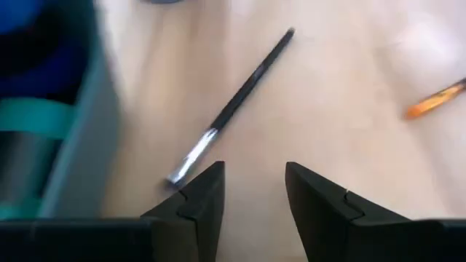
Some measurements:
Operator: Give the sideways, vertical and forward/back distances from the fingertips to the orange-bristled brush. (Unit: mm) No need to be exact.
Robot: right by 112 mm, then up by 28 mm, then forward by 40 mm
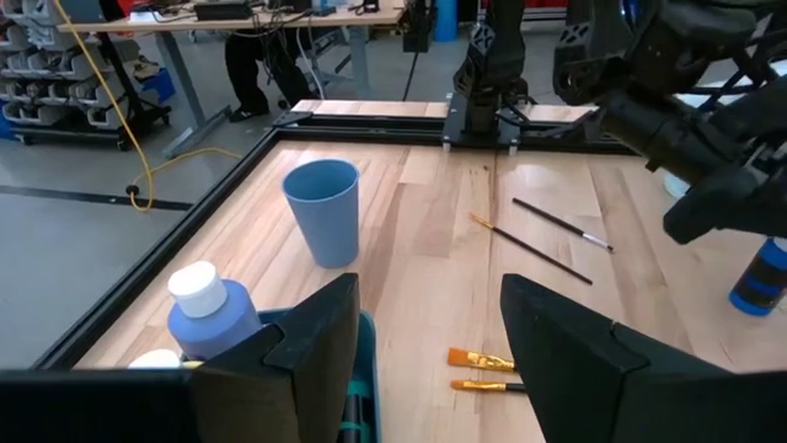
Operator: Give the sideways, vertical and forward/back distances from the fingertips to the blue paint bottle at (x=214, y=320). (Unit: mm) No need to be exact.
Robot: left by 119 mm, then down by 78 mm, then forward by 105 mm
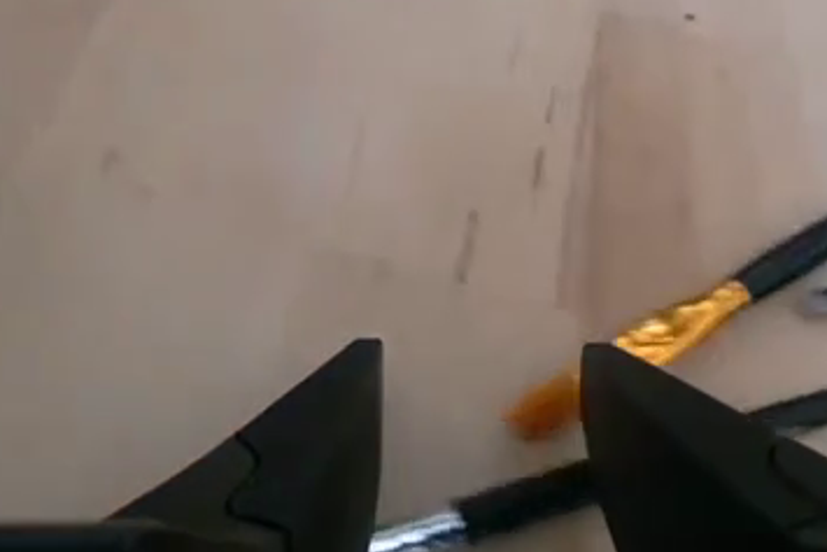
Operator: Give the sideways, vertical and forward/back distances from the fingertips to the orange-bristled brush. (Unit: mm) No need to be exact.
Robot: right by 30 mm, then up by 5 mm, then forward by 9 mm
